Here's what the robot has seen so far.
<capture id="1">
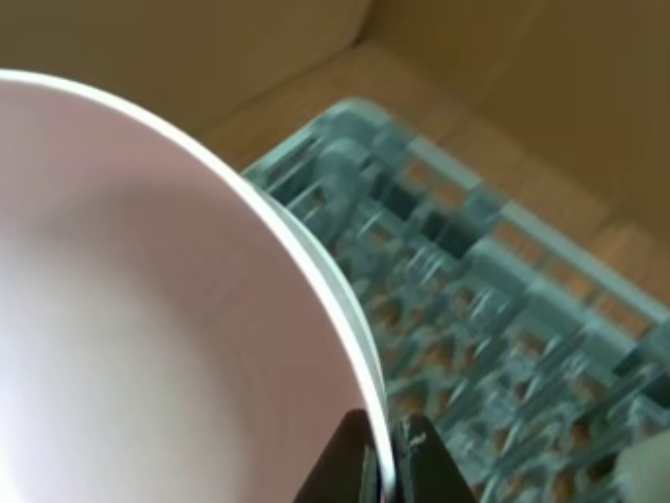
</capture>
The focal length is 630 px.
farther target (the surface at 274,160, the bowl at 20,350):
The surface at 274,160.
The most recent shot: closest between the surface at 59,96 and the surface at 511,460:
The surface at 59,96.
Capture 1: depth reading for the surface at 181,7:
46.1 cm.
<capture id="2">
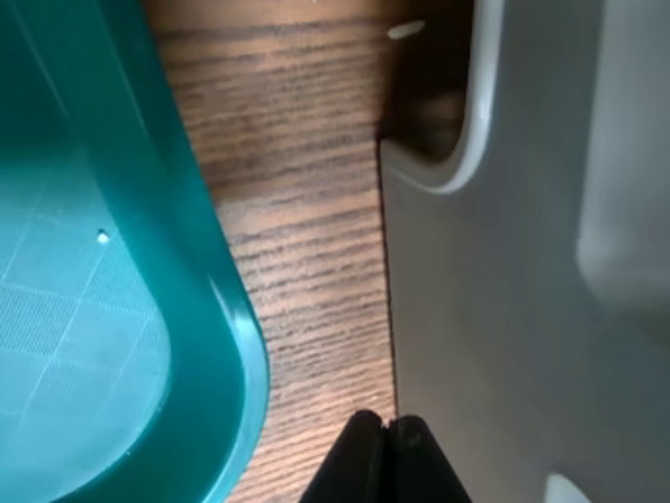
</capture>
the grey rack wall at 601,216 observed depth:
7.2 cm.
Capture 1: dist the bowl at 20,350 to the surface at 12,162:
4.1 cm.
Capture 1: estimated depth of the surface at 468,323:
53.9 cm.
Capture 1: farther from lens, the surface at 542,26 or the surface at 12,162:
The surface at 542,26.
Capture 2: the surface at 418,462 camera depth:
7.5 cm.
